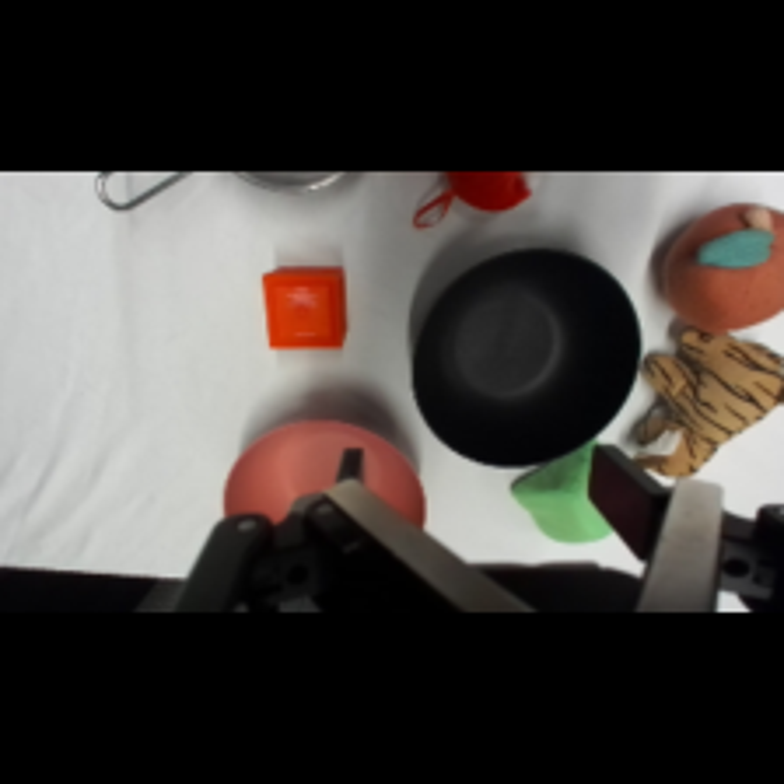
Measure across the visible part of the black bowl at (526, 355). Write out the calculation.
Actual size ≈ 17.4 cm
Edges: (414, 358), (638, 358)
Size in pixels = 638 − 414 = 224 px
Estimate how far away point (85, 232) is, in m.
0.341
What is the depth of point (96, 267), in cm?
35.1
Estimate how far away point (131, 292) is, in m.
0.358
